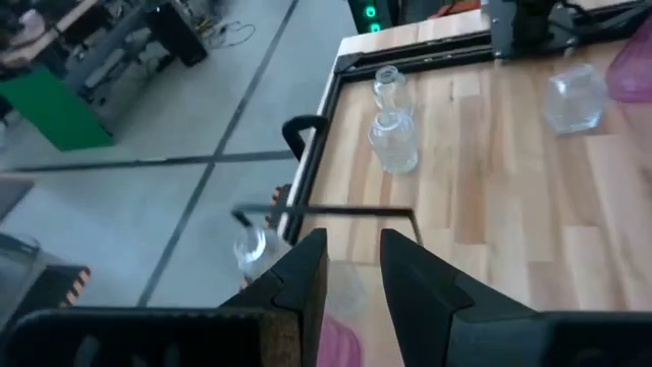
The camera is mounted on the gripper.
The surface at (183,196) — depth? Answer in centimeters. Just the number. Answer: 212.3
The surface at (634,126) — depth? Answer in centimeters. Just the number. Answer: 44.3
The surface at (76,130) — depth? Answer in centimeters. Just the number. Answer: 293.2
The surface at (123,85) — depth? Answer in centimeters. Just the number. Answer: 356.3
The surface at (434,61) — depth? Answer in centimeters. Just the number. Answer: 64.8
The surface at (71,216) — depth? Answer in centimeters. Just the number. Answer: 245.8
